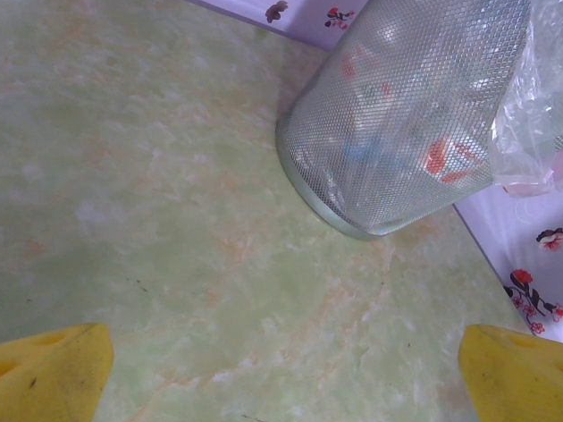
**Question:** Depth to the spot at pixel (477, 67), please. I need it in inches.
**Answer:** 11.1 inches, roughly.

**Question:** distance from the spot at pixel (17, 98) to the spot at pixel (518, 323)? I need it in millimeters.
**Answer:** 728 millimeters

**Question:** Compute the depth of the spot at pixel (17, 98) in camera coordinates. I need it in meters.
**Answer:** Estimated at 0.258 meters.

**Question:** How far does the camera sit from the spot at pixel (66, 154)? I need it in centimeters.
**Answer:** Looks like 26.0 centimeters.

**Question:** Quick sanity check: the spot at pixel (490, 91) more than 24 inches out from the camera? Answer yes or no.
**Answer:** No.

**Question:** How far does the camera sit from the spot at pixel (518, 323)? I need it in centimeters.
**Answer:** Depth: 58.2 centimeters.

